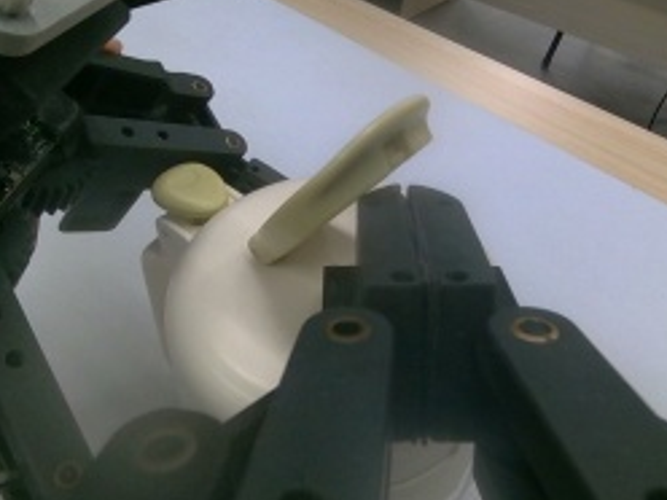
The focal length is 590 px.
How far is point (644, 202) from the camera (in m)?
0.33
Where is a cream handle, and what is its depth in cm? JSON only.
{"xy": [291, 219], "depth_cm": 12.3}
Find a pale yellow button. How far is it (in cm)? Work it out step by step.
Pixel: (186, 192)
Opposite edges: (151, 192), (227, 192)
Size in pixels = 227 - 151 = 76 px
Physical size ~ 2.0 cm
Distance from the camera = focal length * physical size / size in pixels = 590 * 2.0 / 76 = 15.5 cm
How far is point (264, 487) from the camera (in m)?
0.05
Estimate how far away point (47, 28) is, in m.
0.07
